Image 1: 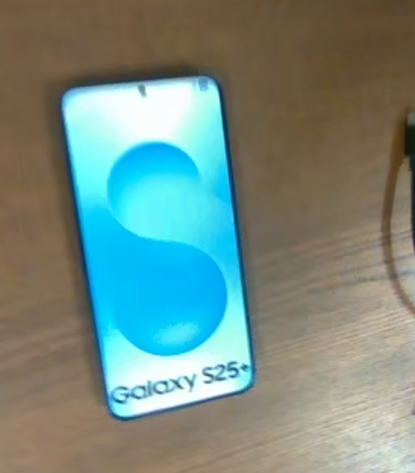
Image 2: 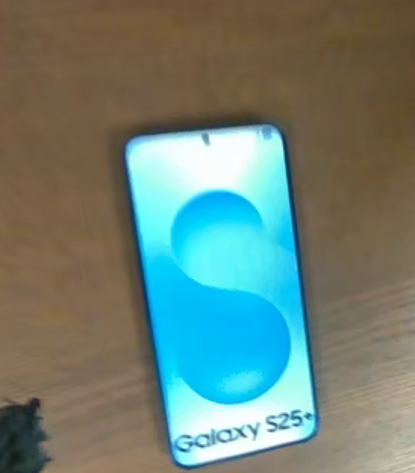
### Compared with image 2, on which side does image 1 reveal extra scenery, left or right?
Right

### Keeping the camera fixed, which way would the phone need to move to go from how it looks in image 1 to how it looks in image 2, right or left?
Right

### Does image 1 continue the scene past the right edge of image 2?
Yes

